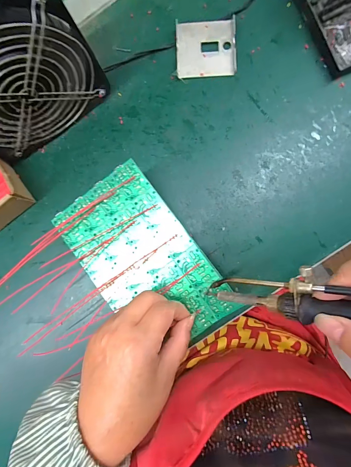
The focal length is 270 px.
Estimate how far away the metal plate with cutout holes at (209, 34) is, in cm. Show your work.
Opposite edges: (206, 21), (205, 77)
Physical span ≈ 6.8 cm
Apparent span = √((206 - 205)² + (77 - 21)²) = 56 px
Depth = focal length × physical span / apparent span = 270 × 6.8 / 56 = 32.8 cm
